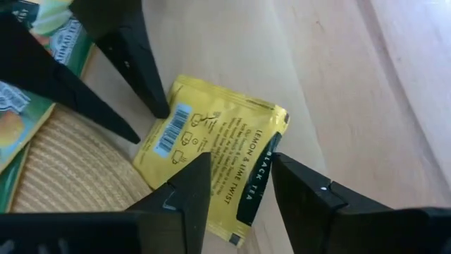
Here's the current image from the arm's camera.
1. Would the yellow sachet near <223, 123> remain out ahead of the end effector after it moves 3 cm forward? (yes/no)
no
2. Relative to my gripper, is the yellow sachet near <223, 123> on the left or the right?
I'm going with left.
